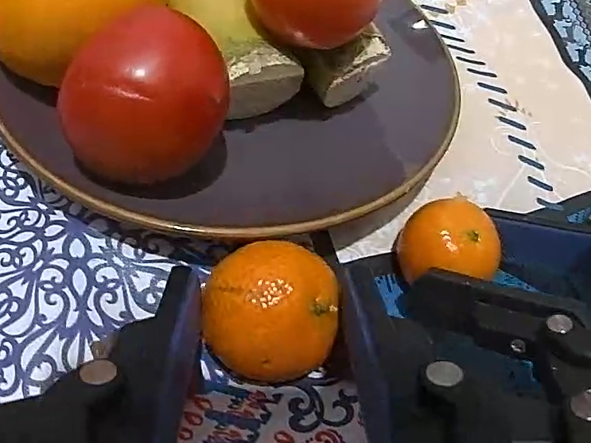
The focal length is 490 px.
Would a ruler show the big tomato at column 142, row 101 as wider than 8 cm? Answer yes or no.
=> no
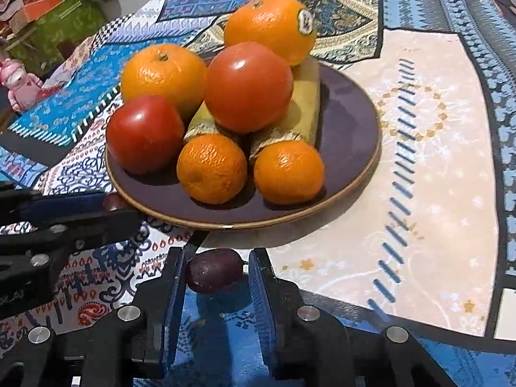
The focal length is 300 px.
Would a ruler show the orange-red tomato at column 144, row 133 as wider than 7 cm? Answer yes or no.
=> no
